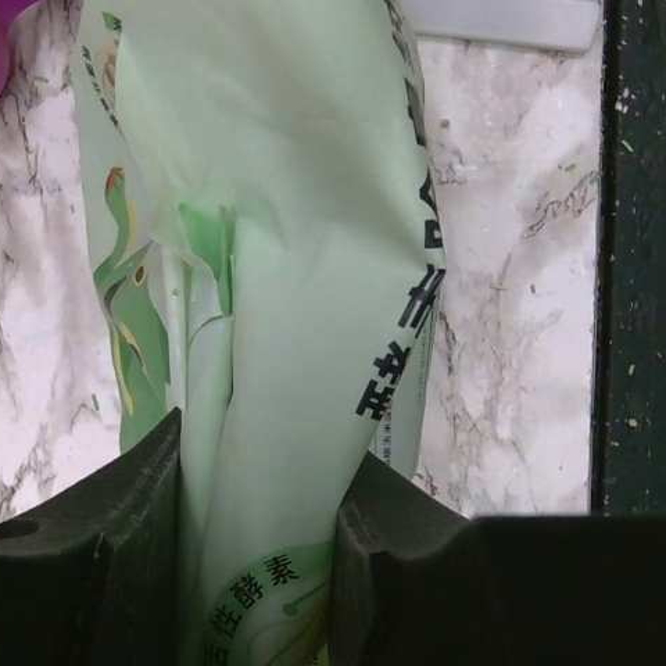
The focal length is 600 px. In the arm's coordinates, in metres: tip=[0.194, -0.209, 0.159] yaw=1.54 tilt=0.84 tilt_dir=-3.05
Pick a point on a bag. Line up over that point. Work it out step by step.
Bag: pixel (265, 243)
Spot straight below the gripper: (305, 367)
Error right in the image ≈ 0.010 m (measured in the arm's xy plane; from this camera angle, the point appears left of the landing spot)
Error up in the image ≈ 0.036 m
Image right, in the arm's axes = (cos(yaw), sin(yaw)) = (cos(1.54), sin(1.54)) = (0.031, 1.000)
Image up, in the arm's axes = (-sin(yaw), cos(yaw)) = (-1.000, 0.031)
Move = error right × image right + error up × image up = 0.010 × (0.031, 1.000) + 0.036 × (-1.000, 0.031) = (-0.036, 0.011) m
Target = tip + move = (0.194, -0.209) + (-0.036, 0.011) = (0.158, -0.198) m
Length of the move = √((-0.036)² + 0.011²) = 0.038 m
Lined up before moving (within 0.02 m)? 0.038 ≥ 0.02, so no
